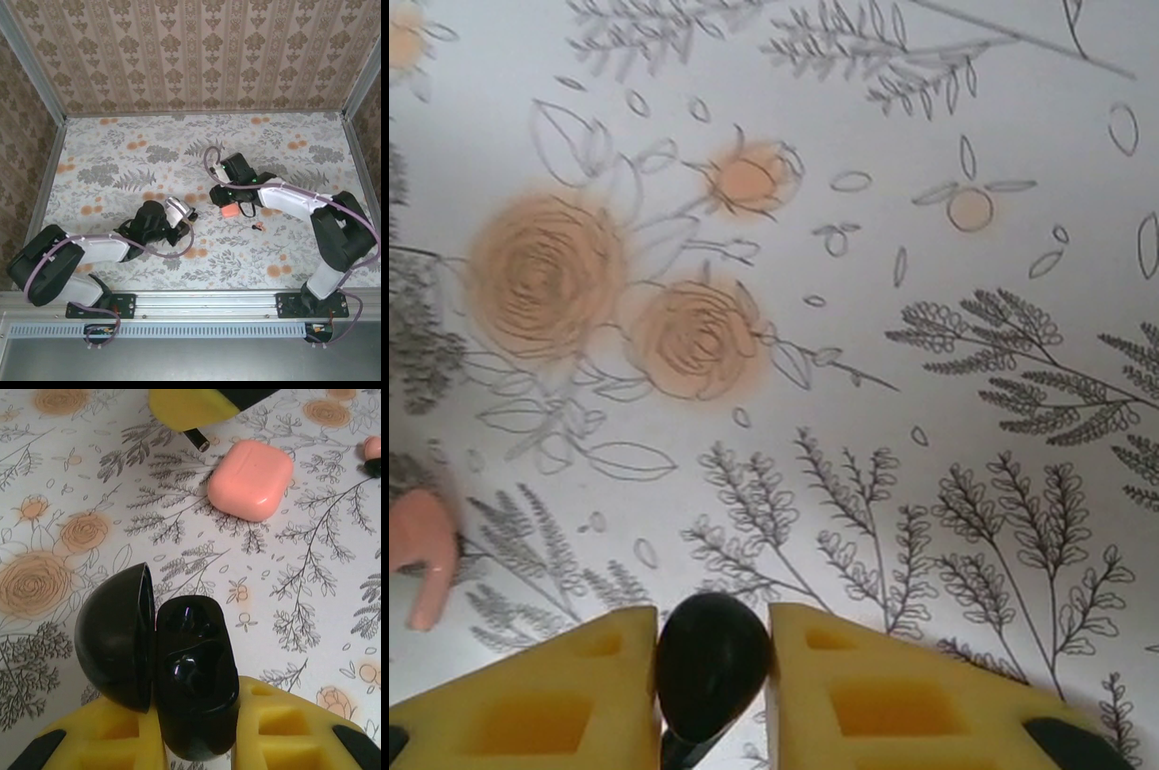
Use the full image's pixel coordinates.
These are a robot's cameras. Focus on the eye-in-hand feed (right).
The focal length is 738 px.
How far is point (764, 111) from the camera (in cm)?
16.8
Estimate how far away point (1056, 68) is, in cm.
15.3
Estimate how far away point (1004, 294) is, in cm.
15.1
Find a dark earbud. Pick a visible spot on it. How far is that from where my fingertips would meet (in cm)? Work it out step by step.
Where the fingertips would meet: at (712, 640), depth ≈ 9.3 cm
Dark earbud: at (709, 665), depth ≈ 8.1 cm
Ahead = object depth − fingertip depth = 8.1 − 9.3 = -1.2 cm
Right of the fingertips ≈ 0.0 cm
Down from the fingertips ≈ -0.2 cm
Distance = √(ahead² + right² + down²) = √((-1.2)² + 0.0² + (-0.2)²) = 1.2 cm
